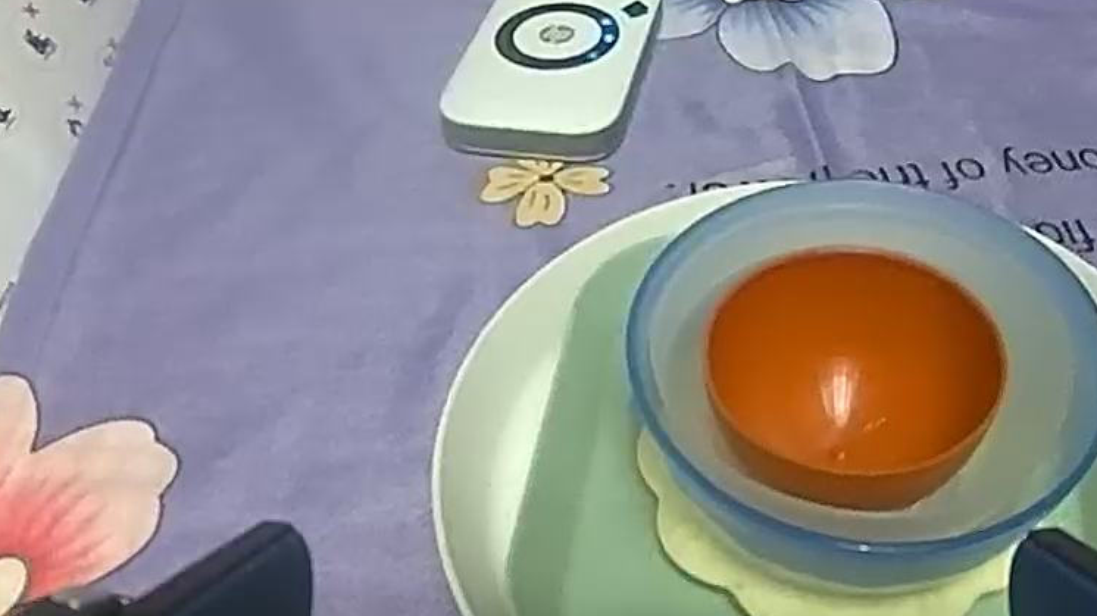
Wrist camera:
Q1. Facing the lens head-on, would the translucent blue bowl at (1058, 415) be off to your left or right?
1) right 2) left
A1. 2) left

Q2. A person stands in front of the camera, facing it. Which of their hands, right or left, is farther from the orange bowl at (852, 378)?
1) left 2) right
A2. 2) right

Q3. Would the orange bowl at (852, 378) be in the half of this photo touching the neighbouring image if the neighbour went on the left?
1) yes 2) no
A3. 2) no

